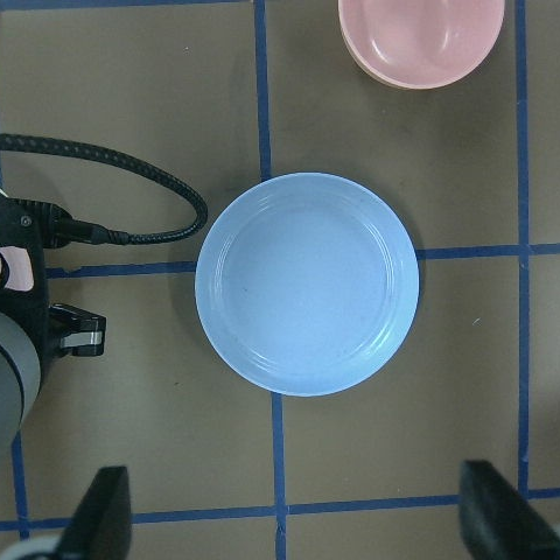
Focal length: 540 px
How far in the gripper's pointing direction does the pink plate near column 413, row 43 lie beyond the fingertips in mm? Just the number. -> 352
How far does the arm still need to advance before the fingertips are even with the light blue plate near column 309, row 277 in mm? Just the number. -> 344
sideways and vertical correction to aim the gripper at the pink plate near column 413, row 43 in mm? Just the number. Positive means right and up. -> (+132, +231)
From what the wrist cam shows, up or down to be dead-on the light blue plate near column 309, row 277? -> up
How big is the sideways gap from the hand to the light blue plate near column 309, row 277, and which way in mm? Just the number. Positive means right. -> +41
